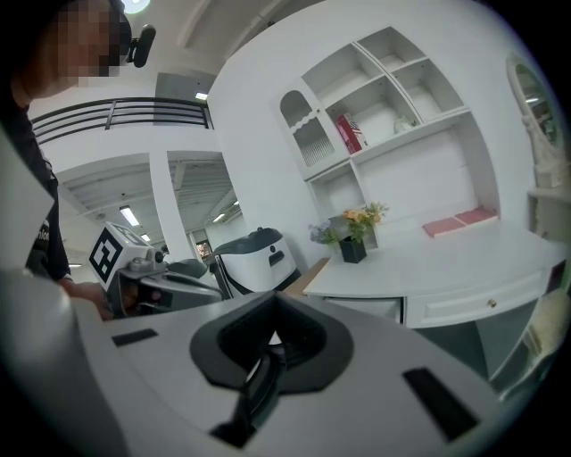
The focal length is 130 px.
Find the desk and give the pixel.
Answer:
(446,260)

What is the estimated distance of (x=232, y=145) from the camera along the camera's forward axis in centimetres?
154.5

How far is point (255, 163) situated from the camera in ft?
4.488

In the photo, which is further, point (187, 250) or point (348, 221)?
point (187, 250)

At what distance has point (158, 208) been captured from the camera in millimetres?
1067

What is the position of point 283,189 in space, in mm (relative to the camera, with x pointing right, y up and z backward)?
(26, 359, -1221)

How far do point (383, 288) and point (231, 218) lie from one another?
18.391 ft

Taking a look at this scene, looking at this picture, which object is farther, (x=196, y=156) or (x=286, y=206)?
(x=196, y=156)

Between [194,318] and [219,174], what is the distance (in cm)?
324.0

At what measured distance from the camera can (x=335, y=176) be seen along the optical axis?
0.869 metres

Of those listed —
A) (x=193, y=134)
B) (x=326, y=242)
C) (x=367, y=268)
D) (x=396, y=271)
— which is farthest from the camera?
(x=193, y=134)

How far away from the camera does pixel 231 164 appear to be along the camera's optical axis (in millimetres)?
1668

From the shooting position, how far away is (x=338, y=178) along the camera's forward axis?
88.6 centimetres

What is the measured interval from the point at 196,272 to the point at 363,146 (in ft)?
3.720

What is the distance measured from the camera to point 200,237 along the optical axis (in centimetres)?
630.0

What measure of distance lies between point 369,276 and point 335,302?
21.6 cm

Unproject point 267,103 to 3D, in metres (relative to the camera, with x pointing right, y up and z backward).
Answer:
(-0.129, 1.226, -1.032)

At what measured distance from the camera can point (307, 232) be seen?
117.1 cm
